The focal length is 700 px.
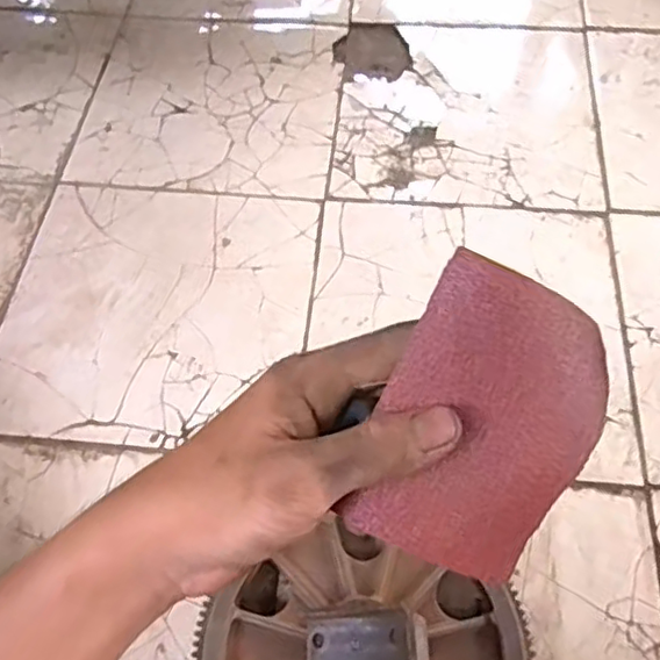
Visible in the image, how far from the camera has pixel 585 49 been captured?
117.4 centimetres

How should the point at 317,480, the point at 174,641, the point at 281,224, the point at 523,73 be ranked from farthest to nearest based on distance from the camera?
the point at 523,73, the point at 281,224, the point at 174,641, the point at 317,480

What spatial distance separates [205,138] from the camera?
110.9 centimetres

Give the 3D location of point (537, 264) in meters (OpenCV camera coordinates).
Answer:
(0.282, -0.089, 0.956)

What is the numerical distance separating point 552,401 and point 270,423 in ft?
0.312

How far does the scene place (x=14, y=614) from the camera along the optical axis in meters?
0.234

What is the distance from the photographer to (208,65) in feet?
3.922

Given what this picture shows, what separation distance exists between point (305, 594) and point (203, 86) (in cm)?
84.0

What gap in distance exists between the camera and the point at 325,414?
0.245 meters

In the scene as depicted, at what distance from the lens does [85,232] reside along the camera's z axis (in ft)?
3.300

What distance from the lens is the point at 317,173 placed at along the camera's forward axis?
1.064 metres

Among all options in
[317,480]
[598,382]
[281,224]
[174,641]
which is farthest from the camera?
[281,224]

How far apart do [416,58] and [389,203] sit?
31.9 centimetres

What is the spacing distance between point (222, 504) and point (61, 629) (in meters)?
0.073

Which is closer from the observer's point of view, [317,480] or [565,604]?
[317,480]

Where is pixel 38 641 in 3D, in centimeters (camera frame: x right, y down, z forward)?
(-9.7, 10.4, 23.4)

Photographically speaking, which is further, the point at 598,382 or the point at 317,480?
the point at 598,382

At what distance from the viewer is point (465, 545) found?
0.235m

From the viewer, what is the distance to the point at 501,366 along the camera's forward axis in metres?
0.234

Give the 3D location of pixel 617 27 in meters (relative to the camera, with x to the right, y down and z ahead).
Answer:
(0.488, -0.513, 1.192)

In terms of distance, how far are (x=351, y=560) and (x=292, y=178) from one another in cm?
58.2

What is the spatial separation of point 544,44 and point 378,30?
28.5 centimetres
